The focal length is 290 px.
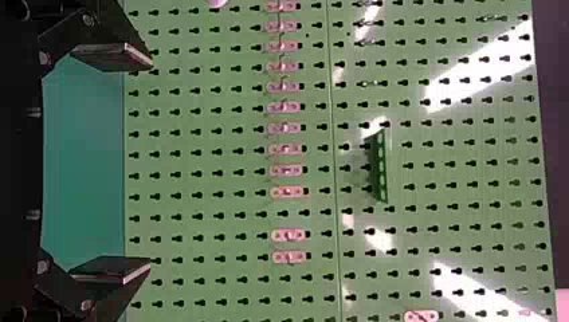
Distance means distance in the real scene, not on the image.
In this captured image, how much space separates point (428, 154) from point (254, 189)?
16.50 inches

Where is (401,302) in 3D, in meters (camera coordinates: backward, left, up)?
(-0.665, -0.268, -0.322)

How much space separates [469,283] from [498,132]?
0.36 metres

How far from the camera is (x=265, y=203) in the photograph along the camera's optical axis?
26.73 inches

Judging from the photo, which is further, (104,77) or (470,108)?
(470,108)

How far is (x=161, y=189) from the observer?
26.88 inches

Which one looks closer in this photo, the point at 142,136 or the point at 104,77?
the point at 104,77

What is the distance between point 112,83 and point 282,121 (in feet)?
1.30

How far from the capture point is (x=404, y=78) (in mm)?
691

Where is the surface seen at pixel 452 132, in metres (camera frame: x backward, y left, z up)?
(-0.683, -0.396, 0.075)

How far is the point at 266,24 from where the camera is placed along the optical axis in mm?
700

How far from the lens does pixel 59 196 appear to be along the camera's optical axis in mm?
495

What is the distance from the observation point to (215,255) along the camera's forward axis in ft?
2.21

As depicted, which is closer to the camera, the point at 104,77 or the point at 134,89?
the point at 104,77

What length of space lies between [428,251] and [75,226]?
2.431 ft

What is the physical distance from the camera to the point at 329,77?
0.69 m

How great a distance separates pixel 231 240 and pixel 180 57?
0.46 metres

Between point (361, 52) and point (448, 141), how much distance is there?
30.1cm

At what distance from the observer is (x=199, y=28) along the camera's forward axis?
0.70 meters

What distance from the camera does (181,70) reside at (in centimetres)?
69.6

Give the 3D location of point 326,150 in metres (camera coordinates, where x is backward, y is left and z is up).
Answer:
(-0.704, -0.099, 0.031)
